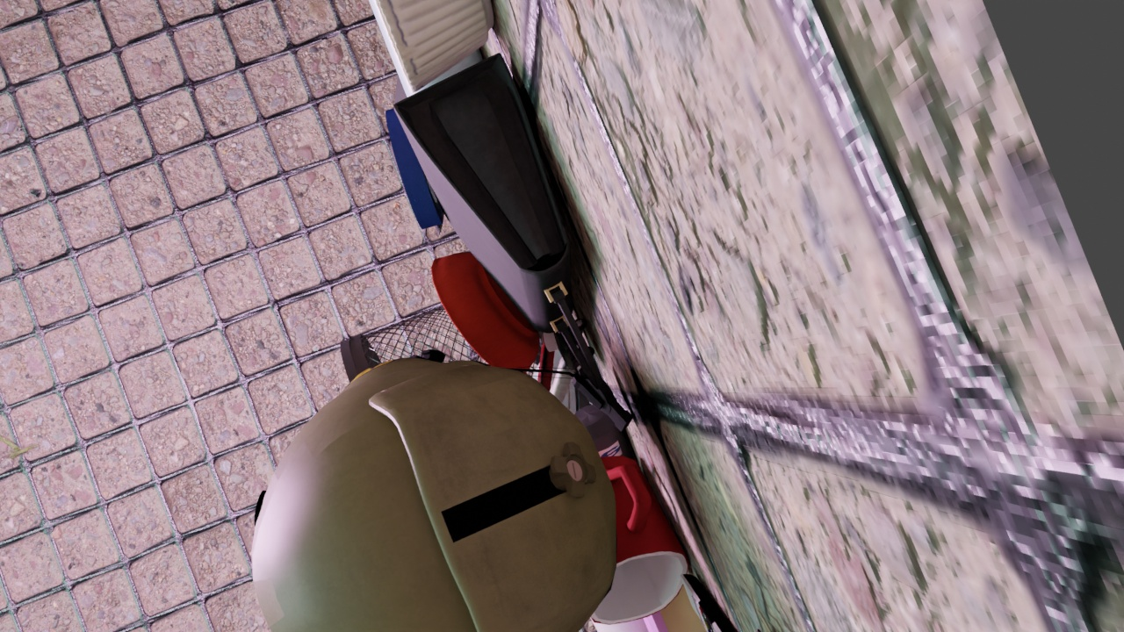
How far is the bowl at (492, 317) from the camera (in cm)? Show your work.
Endpoints: (438, 257), (529, 368)
True size ≈ 11.8 cm
Size in pixels = √((529 − 438)² + (368 − 257)²) = 144 px
Focal length ≈ 810 px
Depth = focal length × true size / size in pixels = 810 × 11.8 / 144 = 66.4 cm
